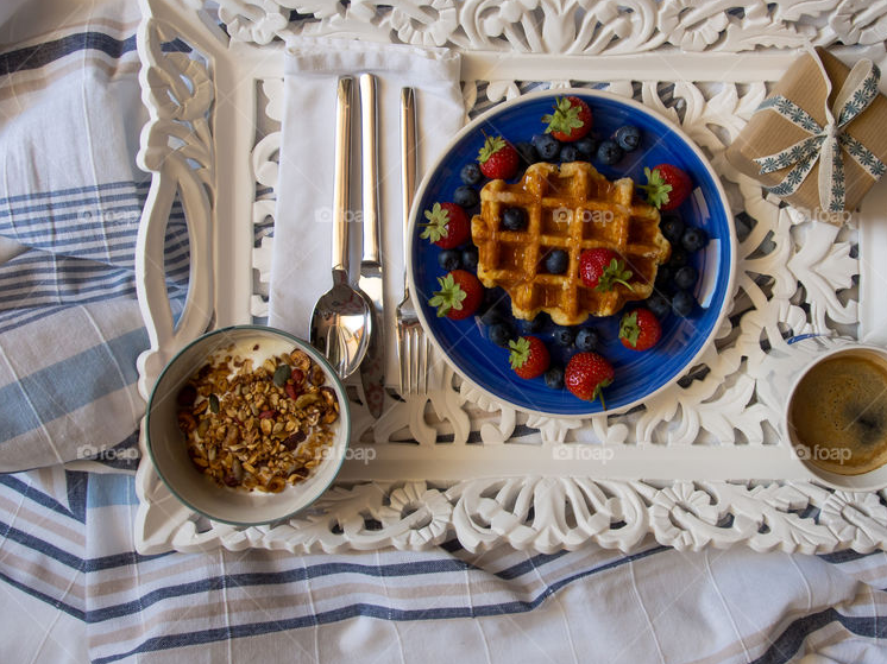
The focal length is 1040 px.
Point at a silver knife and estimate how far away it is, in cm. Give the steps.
Pixel: (372, 246)
Opposite edges: (367, 73), (375, 415)
Size in pixels = √((375 - 367)² + (415 - 73)²) = 342 px
Physical size ≈ 22.2 cm
Distance from the camera = focal length · physical size / size in pixels = 1040 · 22.2 / 342 = 67.5 cm
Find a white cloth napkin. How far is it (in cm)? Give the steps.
Pixel: (319, 166)
Opposite edges: (302, 335), (385, 45)
Size in pixels = √((385 - 302)² + (335 - 45)²) = 302 px
Physical size ≈ 19.7 cm
Distance from the camera = focal length · physical size / size in pixels = 1040 · 19.7 / 302 = 67.8 cm
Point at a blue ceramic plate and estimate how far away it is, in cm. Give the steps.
Pixel: (624, 360)
Opposite edges: (486, 391), (679, 130)
Size in pixels = √((679 - 486)² + (391 - 130)²) = 325 px
Physical size ≈ 21.0 cm
Distance from the camera = focal length · physical size / size in pixels = 1040 · 21.0 / 325 = 67.2 cm
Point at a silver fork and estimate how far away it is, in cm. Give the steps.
Pixel: (406, 307)
Opposite edges: (408, 88), (413, 392)
Size in pixels = √((413 - 408)² + (392 - 88)²) = 304 px
Physical size ≈ 19.8 cm
Distance from the camera = focal length · physical size / size in pixels = 1040 · 19.8 / 304 = 67.7 cm
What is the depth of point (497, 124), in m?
0.674
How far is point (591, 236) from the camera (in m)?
0.659
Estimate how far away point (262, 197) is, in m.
0.693
